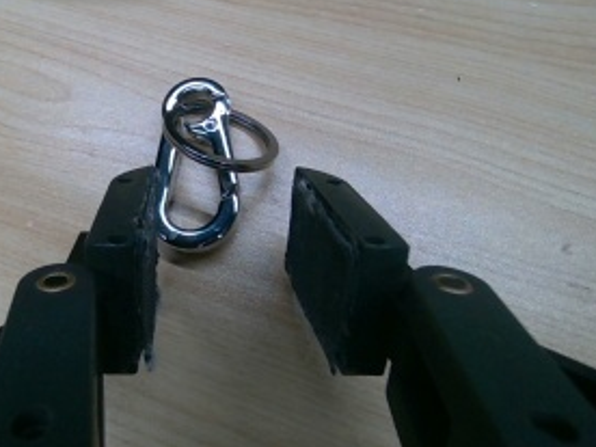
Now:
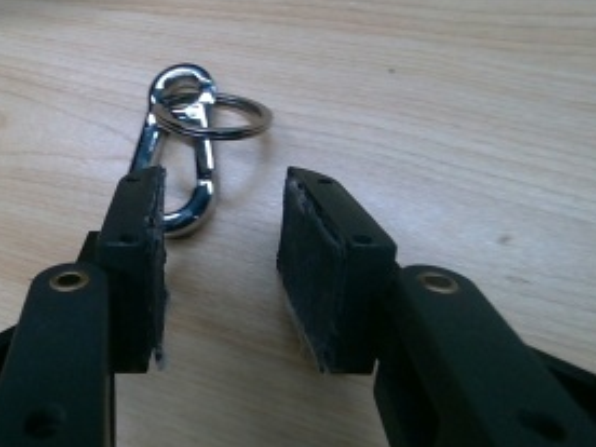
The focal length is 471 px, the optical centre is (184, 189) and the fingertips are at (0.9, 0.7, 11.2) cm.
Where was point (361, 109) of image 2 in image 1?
[429, 112]
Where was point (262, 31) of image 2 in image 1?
[331, 28]
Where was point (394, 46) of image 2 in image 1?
[461, 55]
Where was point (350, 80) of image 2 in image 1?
[418, 84]
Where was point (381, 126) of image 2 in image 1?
[449, 131]
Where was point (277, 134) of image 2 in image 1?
[347, 130]
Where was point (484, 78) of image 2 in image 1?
[548, 94]
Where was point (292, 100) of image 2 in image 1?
[362, 98]
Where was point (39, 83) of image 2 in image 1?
[105, 59]
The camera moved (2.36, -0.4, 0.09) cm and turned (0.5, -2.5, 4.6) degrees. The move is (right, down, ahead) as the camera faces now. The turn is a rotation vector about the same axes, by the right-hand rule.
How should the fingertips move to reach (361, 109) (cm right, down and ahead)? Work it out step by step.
In image 1: (429, 112)
Lens distortion: small
With the camera's turn undone = (429, 112) rotated by (-0.5, 2.5, -4.6) degrees = (448, 94)
Disparity in x = 448 - 361 = 87 px
Pixels from centre = 448 - 184 = 264 px
Depth = (focal length * move right - pixels from centre * move ahead) / disparity = (471 * 2.36 - 264 * 0.09) / 87 = (1111.56 - 23.76) / 87 = 1087.8 / 87 = 12.5 cm
Right of the camera = (x - centre x) * depth / focal length = (361 - 184) * 12.5 / 471 = 4.7 cm
Down from the camera = (y - centre y) * depth / focal length = (109 - 189) * 12.5 / 471 = -2.1 cm
From the fingertips = (right, down, depth) - fingertips = (4.7, -2.1, 12.5) - (0.9, 0.7, 11.2) = (3.8, -2.8, 1.3) cm
If I closed now, would that point be between the fingertips? no
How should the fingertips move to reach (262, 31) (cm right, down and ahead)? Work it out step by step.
In image 1: (331, 28)
Lens distortion: small
With the camera's turn undone = (331, 28) rotated by (-0.5, 2.5, -4.6) degrees = (340, 18)
Disparity in x = 340 - 262 = 78 px
Pixels from centre = 340 - 184 = 156 px
Depth = (focal length * move right - pixels from centre * move ahead) / disparity = (471 * 2.36 - 156 * 0.09) / 78 = (1111.56 - 14.04) / 78 = 1097.52 / 78 = 14.1 cm
Right of the camera = (x - centre x) * depth / focal length = (262 - 184) * 14.1 / 471 = 2.3 cm
Down from the camera = (y - centre y) * depth / focal length = (31 - 189) * 14.1 / 471 = -4.7 cm
From the fingertips = (right, down, depth) - fingertips = (2.3, -4.7, 14.1) - (0.9, 0.7, 11.2) = (1.4, -5.4, 2.9) cm
If I closed now, would that point be between the fingertips? no
